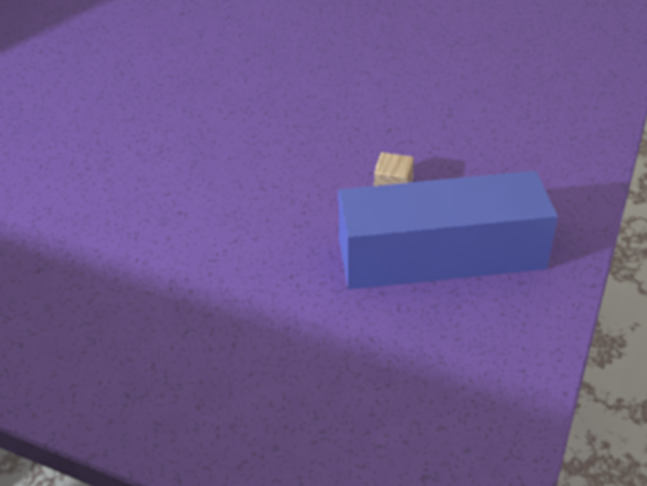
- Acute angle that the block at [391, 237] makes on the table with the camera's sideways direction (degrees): 7
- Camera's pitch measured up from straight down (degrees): 46
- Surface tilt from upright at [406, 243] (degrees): 0
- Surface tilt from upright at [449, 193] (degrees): 90
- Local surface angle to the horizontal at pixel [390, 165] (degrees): 0
